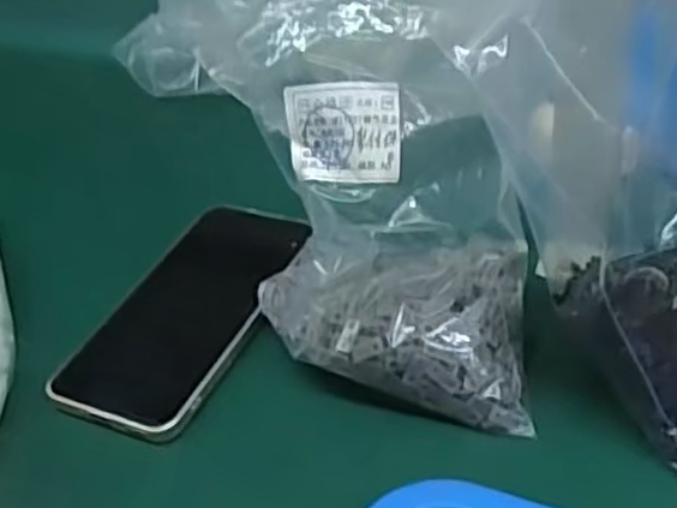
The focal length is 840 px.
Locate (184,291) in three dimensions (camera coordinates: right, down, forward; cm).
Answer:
(-8.2, 2.0, 44.5)

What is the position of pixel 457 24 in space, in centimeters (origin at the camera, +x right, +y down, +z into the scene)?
(4.8, -9.2, 33.7)

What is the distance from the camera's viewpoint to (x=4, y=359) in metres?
0.399

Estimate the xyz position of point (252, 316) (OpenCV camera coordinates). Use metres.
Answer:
(-0.043, 0.031, 0.422)

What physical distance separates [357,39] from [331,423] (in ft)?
0.569

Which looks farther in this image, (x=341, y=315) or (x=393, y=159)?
(x=341, y=315)

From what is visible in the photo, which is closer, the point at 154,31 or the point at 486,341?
the point at 486,341

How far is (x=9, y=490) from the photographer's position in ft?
1.165

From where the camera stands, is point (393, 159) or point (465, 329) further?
point (465, 329)

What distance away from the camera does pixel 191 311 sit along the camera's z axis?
43.3 cm

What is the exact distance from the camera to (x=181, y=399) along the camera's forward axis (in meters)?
0.387

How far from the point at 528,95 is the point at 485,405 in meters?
0.132

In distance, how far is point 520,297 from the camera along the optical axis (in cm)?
39.1

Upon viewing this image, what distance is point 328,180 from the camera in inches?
13.40

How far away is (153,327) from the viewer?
425 mm

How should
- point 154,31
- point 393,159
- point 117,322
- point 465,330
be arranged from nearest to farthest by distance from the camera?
point 393,159
point 465,330
point 117,322
point 154,31

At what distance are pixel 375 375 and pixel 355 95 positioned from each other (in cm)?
12.2

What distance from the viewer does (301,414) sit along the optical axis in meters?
0.393

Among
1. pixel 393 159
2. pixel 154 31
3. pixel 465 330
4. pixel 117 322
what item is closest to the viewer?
pixel 393 159

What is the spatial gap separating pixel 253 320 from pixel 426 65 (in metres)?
0.157

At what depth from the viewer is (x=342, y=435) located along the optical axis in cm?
38.6

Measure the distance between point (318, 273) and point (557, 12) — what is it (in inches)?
5.78

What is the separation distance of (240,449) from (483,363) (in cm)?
11.6
